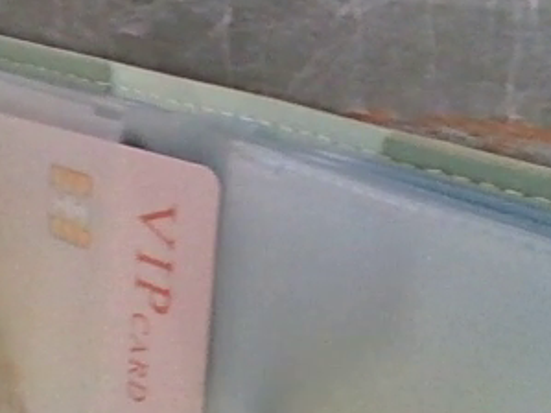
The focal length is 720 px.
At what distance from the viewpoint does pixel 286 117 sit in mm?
97

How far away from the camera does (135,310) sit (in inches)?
4.06

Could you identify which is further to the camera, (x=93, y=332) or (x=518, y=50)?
(x=93, y=332)

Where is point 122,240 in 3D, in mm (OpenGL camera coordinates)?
(-22, -5, -102)

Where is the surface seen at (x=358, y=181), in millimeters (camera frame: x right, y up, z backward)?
(11, 3, -94)

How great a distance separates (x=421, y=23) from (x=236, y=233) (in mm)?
38

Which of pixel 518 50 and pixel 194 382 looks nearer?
pixel 518 50

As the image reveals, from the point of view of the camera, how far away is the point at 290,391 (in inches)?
4.06

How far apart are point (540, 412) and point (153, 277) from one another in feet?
0.173

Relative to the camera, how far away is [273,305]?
102 mm

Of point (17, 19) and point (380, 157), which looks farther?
point (17, 19)

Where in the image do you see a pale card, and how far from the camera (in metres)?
[100, 295], 0.105 metres

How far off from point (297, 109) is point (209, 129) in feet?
0.047

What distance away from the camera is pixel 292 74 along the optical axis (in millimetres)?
96

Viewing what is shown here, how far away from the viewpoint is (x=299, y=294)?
0.329 feet

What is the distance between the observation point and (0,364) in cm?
12.1

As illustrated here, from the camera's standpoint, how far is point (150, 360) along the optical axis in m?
0.105
